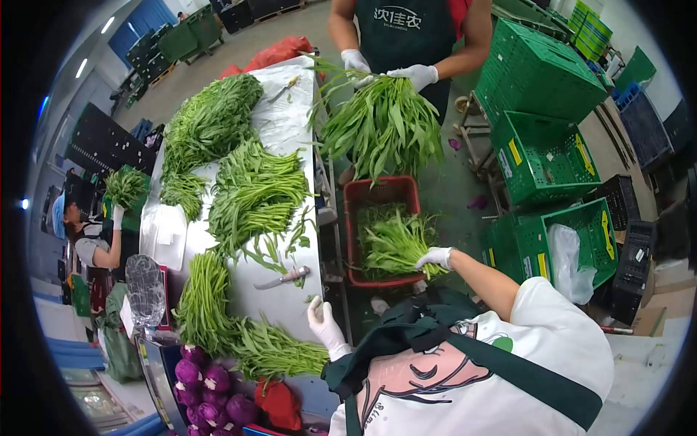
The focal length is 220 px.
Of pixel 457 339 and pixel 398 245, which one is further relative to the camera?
pixel 398 245

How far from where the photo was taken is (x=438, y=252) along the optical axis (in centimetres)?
55.5

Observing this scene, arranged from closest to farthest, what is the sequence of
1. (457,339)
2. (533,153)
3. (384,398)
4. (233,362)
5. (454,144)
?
(384,398)
(457,339)
(233,362)
(533,153)
(454,144)

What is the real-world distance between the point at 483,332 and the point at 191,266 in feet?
2.657

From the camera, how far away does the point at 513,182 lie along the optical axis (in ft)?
2.763

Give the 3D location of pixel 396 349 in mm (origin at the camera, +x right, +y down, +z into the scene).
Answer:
(50, 201, 309)

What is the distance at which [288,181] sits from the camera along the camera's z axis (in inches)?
26.70

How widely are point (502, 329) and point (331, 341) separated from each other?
1.099ft

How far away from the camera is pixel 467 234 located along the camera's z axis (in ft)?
4.630

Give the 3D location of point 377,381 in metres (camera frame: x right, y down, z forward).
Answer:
(0.016, 0.209, 0.237)

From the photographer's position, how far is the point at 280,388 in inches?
20.65

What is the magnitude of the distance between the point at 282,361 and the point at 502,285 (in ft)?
2.008

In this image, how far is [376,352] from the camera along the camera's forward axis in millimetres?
290

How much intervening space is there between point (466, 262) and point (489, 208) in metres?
1.150

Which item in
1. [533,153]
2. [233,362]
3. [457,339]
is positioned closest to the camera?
[457,339]

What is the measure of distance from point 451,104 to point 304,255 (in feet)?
5.658

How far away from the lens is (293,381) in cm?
55.4

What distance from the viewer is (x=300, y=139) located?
2.520 feet

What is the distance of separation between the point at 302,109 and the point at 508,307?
92.7 cm

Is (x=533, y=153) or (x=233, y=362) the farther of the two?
(x=533, y=153)

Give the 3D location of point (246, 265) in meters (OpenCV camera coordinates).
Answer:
(-0.400, 0.148, 0.668)

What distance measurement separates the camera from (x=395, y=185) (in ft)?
4.238
